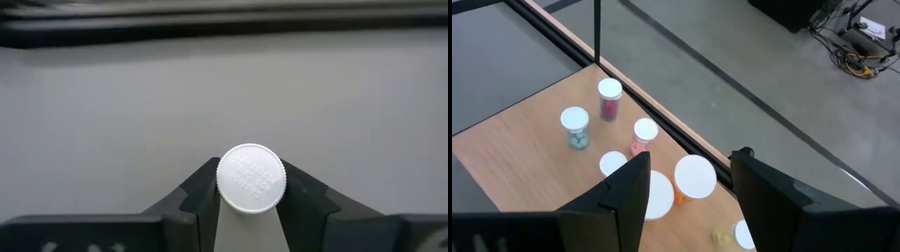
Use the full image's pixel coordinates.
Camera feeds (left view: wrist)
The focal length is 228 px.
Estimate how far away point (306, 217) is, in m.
0.069
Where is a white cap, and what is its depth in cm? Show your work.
Location: (251, 178)
Edges: (216, 178), (286, 178)
Size in pixels = 286 − 216 = 70 px
Real size ≈ 2.6 cm
Depth = focal length × real size ÷ size in pixels = 228 × 2.6 ÷ 70 = 8.5 cm
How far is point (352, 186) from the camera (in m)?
0.146
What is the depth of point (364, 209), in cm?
6.1
